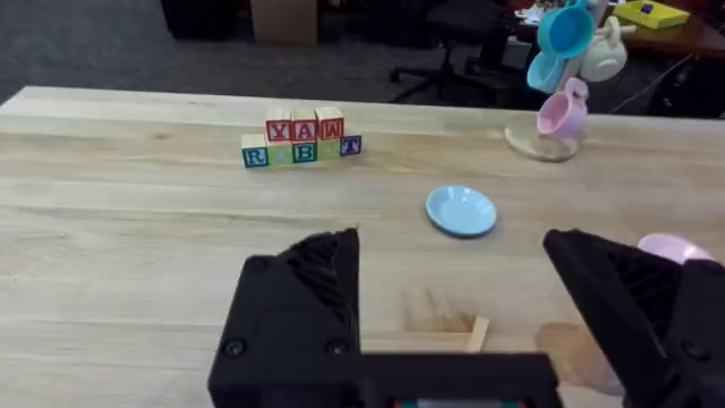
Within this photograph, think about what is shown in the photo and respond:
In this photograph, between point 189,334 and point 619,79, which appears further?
point 619,79

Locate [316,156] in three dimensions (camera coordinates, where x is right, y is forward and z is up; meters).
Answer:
(-0.055, 0.531, 0.066)

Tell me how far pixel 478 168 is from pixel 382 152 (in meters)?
0.129

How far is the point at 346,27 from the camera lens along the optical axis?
11.137ft

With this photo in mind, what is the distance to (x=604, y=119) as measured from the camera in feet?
2.170

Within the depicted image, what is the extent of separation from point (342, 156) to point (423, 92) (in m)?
2.128

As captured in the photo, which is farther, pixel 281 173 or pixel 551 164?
pixel 551 164

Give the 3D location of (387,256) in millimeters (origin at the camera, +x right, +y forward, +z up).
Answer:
(29, 422, -50)

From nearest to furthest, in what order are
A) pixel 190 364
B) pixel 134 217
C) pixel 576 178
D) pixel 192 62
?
pixel 190 364 → pixel 134 217 → pixel 576 178 → pixel 192 62

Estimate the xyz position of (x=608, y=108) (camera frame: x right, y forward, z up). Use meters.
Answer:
(1.495, 2.470, 0.599)

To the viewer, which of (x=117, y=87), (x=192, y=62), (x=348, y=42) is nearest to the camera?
(x=117, y=87)

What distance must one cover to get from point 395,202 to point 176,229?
0.796ft

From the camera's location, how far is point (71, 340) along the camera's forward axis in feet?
1.102

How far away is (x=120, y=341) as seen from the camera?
1.108 feet

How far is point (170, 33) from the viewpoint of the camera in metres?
3.080

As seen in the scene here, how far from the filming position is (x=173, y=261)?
402 millimetres

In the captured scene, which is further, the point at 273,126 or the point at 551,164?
the point at 551,164

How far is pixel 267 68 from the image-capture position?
9.014 feet

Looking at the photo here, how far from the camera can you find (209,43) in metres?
3.010

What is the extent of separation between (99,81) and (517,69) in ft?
8.638

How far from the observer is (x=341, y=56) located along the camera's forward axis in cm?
297.1

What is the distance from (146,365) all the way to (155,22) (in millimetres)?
3643

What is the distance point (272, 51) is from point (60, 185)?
2.729m
